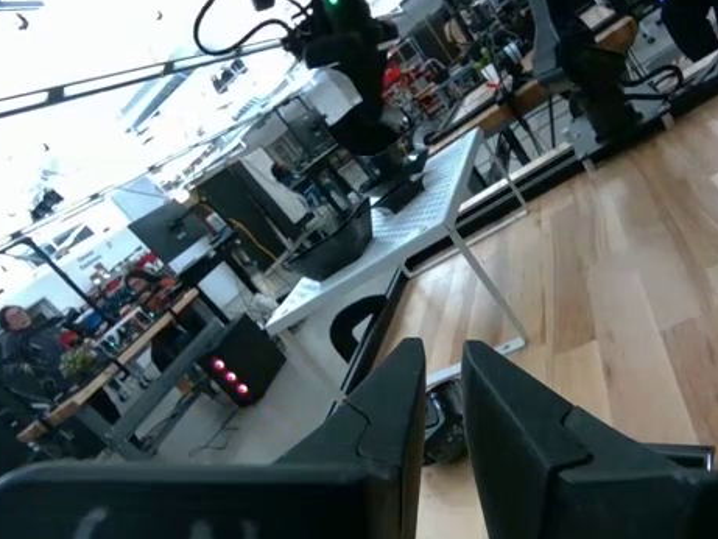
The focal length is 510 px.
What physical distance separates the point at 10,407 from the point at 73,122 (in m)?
2.188

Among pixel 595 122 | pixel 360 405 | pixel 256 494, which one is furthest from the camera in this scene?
pixel 595 122

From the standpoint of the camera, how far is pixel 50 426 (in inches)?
124.74

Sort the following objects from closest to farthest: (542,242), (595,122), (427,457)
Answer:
(427,457)
(542,242)
(595,122)

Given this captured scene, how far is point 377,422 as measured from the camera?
0.222 feet

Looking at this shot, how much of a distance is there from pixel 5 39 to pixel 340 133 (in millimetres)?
3586

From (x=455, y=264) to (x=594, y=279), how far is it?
0.920ft

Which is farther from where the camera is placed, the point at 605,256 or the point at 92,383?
the point at 92,383

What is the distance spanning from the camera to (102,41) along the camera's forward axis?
3.799 metres

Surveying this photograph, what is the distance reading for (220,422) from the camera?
12.010ft

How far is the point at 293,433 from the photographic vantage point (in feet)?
9.123

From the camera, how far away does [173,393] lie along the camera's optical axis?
144.34 inches

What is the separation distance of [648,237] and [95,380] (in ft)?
10.806

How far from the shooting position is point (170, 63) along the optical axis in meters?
4.211

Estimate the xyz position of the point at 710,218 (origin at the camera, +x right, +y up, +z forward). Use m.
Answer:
(0.301, 0.044, 0.404)

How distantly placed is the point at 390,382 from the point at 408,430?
1.6 cm

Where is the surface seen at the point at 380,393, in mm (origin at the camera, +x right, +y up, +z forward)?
(3, -19, 77)

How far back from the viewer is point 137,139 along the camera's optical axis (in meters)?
4.412

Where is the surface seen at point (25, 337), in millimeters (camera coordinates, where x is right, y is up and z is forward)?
(-2107, -433, 3369)

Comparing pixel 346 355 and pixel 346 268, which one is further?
pixel 346 355

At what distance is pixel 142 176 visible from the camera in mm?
4388

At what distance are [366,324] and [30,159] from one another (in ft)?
13.792
